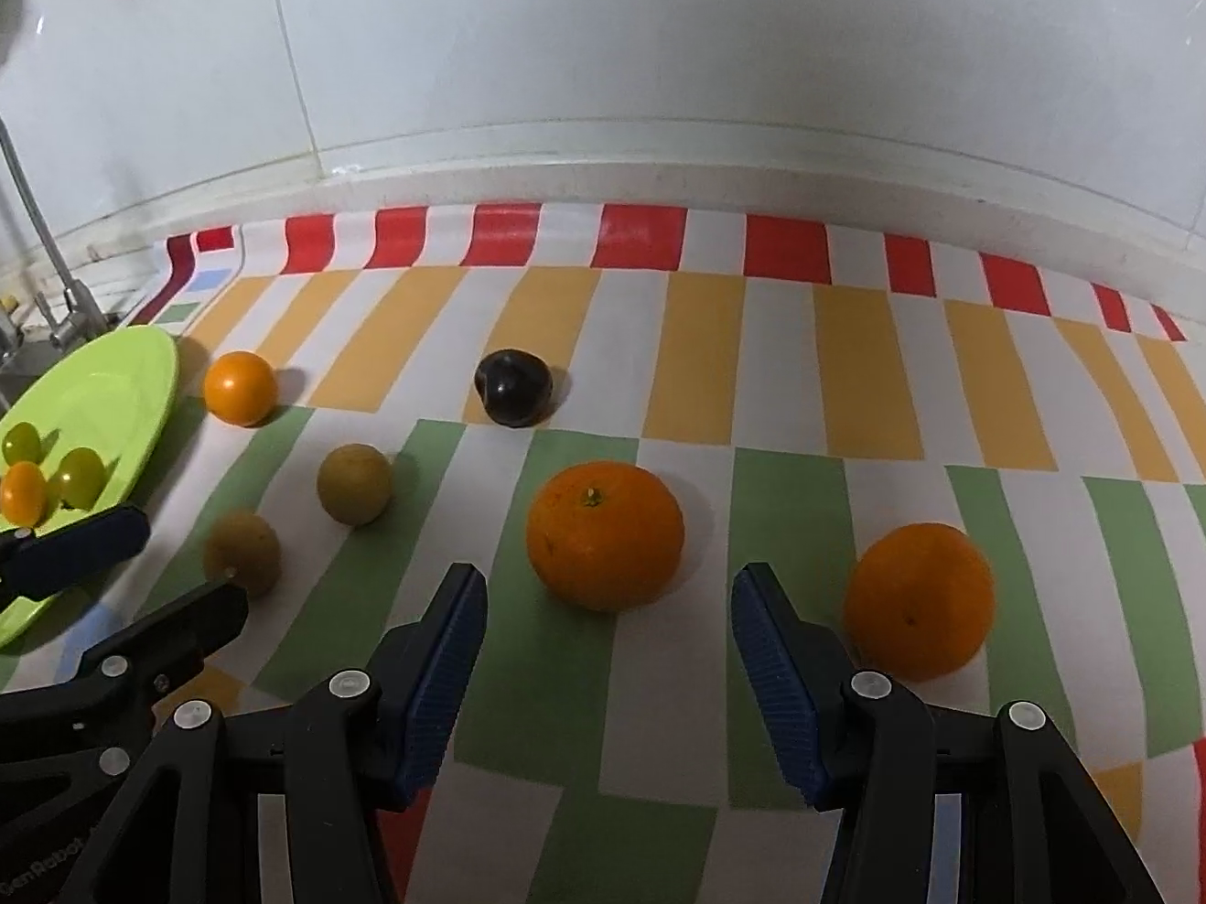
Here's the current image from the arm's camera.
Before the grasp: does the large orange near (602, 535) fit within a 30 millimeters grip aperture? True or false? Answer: false
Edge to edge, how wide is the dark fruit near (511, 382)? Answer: Something like 27 millimeters.
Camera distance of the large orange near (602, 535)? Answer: It's about 135 millimeters away.
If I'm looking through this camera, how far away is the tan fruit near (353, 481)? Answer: It's roughly 164 millimeters from the lens.
